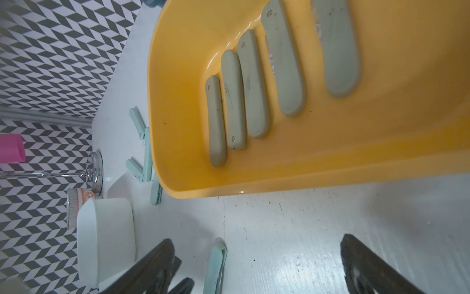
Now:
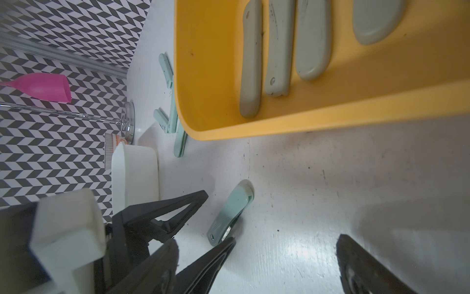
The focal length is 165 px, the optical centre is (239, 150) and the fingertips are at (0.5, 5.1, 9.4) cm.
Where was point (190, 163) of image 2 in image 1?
[168, 207]
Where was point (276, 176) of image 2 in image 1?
[246, 213]
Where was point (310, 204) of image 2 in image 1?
[274, 233]
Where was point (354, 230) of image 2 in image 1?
[306, 248]
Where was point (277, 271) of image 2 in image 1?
out of view
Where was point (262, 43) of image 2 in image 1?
[222, 108]
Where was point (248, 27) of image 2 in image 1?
[210, 96]
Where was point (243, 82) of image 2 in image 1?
[210, 137]
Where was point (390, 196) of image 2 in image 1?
[324, 218]
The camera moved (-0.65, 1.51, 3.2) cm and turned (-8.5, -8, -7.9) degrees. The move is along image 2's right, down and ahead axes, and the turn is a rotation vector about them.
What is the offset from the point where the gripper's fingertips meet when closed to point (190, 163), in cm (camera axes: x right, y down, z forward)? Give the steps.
Match in image 1: (168, 207)
Lens distortion: small, but non-square pixels can throw off triangulation
Estimated depth ≈ 24.0 cm
Right of the camera ≈ -7.2 cm
Down from the camera ≈ 1.7 cm
Offset = (right, down, depth) − fingertips = (-7.2, 1.7, 24.0) − (0.5, 5.1, 9.4) = (-7.7, -3.4, 14.6) cm
Is that point where the fingertips would close? no
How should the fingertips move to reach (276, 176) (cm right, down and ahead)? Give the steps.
Match in image 1: (246, 213)
Lens distortion: small
Corrected for the turn = (246, 213) rotated by (8.5, 8, 7.9) degrees = (262, 189)
Disparity in x = 262 − 276 = -14 px
Pixels from centre = 262 − 239 = 23 px
Depth = (focal length × move right − pixels from centre × move ahead) ÷ disparity = (165 × (-0.65) − 23 × 3.2) ÷ (-14) = (-107.25 − 73.6) ÷ (-14) = -180.85 ÷ (-14) = 12.9 cm
Right of the camera = (x − centre x) × depth ÷ focal length = (276 − 239) × 12.9 ÷ 165 = 2.9 cm
Down from the camera = (y − centre y) × depth ÷ focal length = (176 − 150) × 12.9 ÷ 165 = 2.0 cm
Offset = (right, down, depth) − fingertips = (2.9, 2.0, 12.9) − (0.5, 5.1, 9.4) = (2.4, -3.1, 3.5) cm
Is that point where the fingertips would close? no
